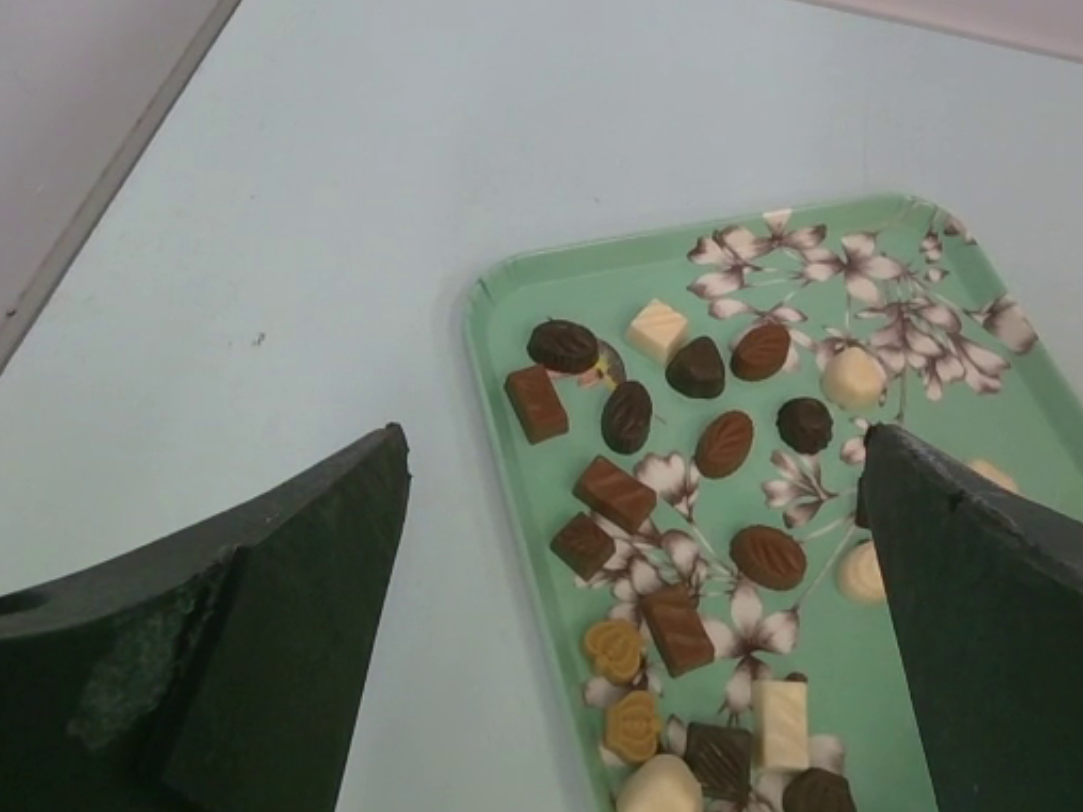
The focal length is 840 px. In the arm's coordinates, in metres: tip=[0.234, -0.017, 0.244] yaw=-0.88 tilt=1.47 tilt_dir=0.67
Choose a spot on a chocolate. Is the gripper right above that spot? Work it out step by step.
Chocolate: at (606, 489)
Spot straight below the gripper: (564, 696)
Offset right in the picture ~ 0.015 m
Offset up in the picture ~ 0.089 m
Picture right, in the arm's axes = (cos(yaw), sin(yaw)) = (cos(-0.88), sin(-0.88)) = (0.637, -0.771)
Picture up, in the arm's axes = (-sin(yaw), cos(yaw)) = (0.771, 0.637)
Move = offset right * picture right + offset up * picture up = 0.015 * (0.637, -0.771) + 0.089 * (0.771, 0.637) = (0.078, 0.045) m
Goal = tip + move = (0.234, -0.017) + (0.078, 0.045) = (0.312, 0.028) m
Length of the move = sqrt(0.078**2 + 0.045**2) = 0.090 m
Lined up (within 0.02 m)? 0.090 >= 0.02, so no
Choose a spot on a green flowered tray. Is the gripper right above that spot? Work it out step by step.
Green flowered tray: at (885, 275)
Spot straight below the gripper: (564, 696)
Offset right in the picture ~ 0.180 m
Offset up in the picture ~ 0.239 m
Picture right, in the arm's axes = (cos(yaw), sin(yaw)) = (cos(-0.88), sin(-0.88)) = (0.637, -0.771)
Picture up, in the arm's axes = (-sin(yaw), cos(yaw)) = (0.771, 0.637)
Move = offset right * picture right + offset up * picture up = 0.180 * (0.637, -0.771) + 0.239 * (0.771, 0.637) = (0.299, 0.013) m
Goal = tip + move = (0.234, -0.017) + (0.299, 0.013) = (0.533, -0.004) m
Length of the move = sqrt(0.299**2 + 0.013**2) = 0.299 m
Lined up (within 0.02 m)? 0.299 >= 0.02, so no
